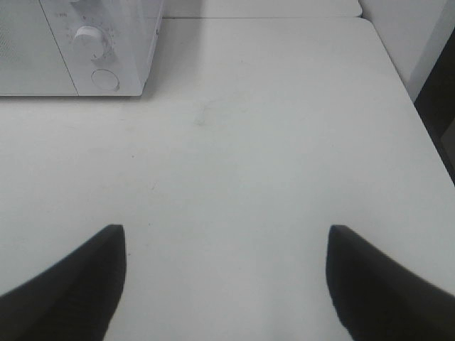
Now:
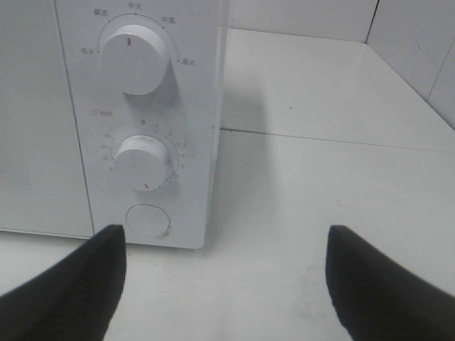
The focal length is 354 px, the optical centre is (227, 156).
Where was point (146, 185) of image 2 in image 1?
[94, 55]
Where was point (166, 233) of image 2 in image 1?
[117, 87]
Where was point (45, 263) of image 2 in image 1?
[53, 110]
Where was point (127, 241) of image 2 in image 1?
[97, 94]
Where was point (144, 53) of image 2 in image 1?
out of view
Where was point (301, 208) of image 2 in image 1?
[214, 69]
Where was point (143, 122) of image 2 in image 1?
[84, 17]
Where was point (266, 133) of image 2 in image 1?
[201, 18]
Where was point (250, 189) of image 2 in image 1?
[182, 60]
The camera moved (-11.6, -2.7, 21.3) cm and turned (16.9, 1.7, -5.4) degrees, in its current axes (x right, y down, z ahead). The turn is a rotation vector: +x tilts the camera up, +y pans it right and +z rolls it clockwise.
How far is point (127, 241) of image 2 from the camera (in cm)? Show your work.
Match in image 1: (97, 94)
Lens distortion: small
Corrected for the turn = (97, 94) rotated by (-16.9, -1.7, 5.4) degrees = (88, 187)
Parallax in y = 187 - 241 = -54 px
Pixels from centre = 187 - 156 = 31 px
Depth = (focal length × move down - pixels from centre × move ahead) / parallax = (354 × (-2.7) - 31 × 21.3) / (-54) = (-955.8 - 660.3) / (-54) = -1616.1 / (-54) = 29.9 cm
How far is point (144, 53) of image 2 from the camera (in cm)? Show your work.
Match in image 1: out of view, so can't triangulate
Depth by eye ≈ 20.0 cm
